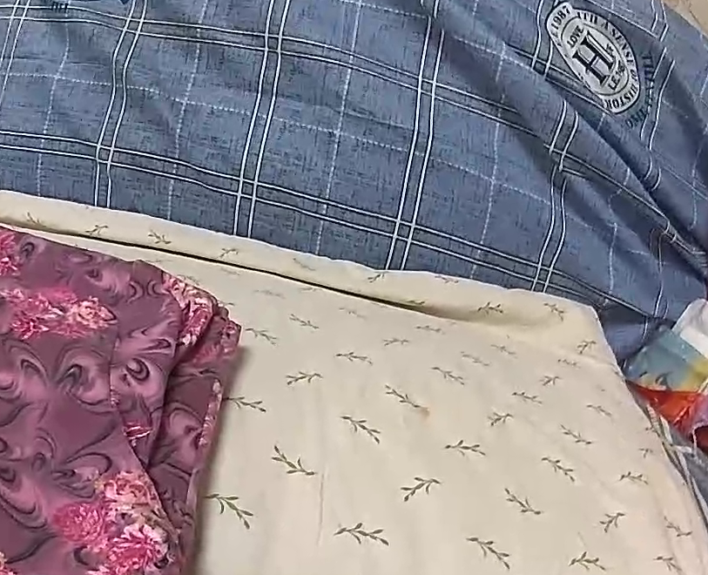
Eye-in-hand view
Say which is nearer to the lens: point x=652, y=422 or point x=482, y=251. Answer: Point x=652, y=422
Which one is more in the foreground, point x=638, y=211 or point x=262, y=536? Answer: Point x=262, y=536
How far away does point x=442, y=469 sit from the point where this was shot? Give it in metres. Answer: About 0.30 meters
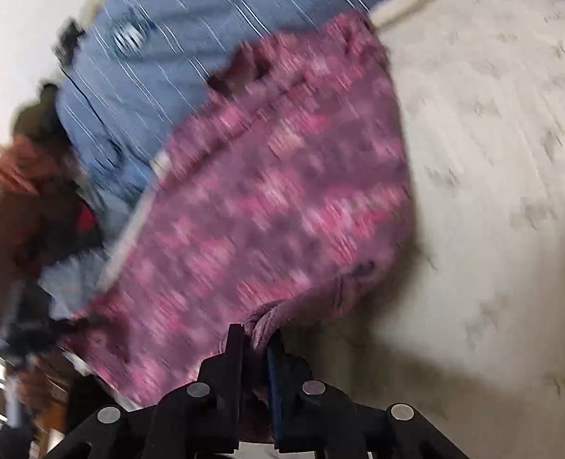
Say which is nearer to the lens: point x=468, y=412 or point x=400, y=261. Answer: Point x=468, y=412
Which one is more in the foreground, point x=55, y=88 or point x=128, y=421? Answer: Point x=128, y=421
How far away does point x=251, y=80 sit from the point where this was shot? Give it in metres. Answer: About 0.43 meters
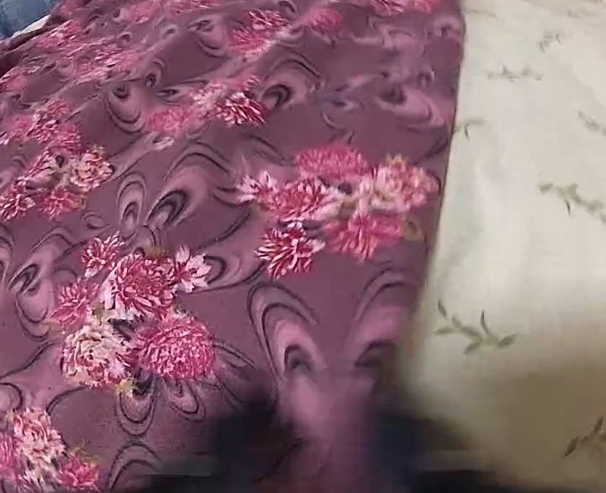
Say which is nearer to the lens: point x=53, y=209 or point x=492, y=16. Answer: Point x=53, y=209
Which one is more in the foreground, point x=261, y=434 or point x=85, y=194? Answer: Point x=261, y=434
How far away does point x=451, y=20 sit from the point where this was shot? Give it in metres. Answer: About 0.20 meters
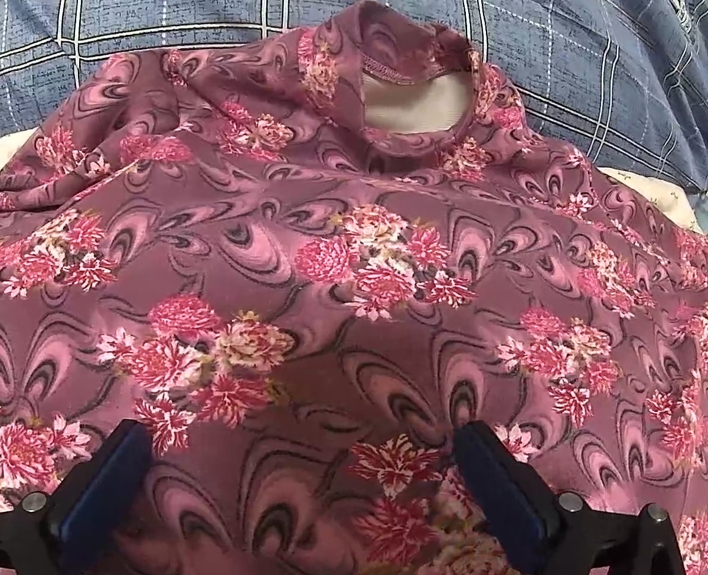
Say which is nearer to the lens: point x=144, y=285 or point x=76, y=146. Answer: Point x=144, y=285
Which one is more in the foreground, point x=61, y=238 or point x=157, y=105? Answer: Point x=61, y=238
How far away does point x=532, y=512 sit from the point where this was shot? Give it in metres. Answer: About 0.06 meters
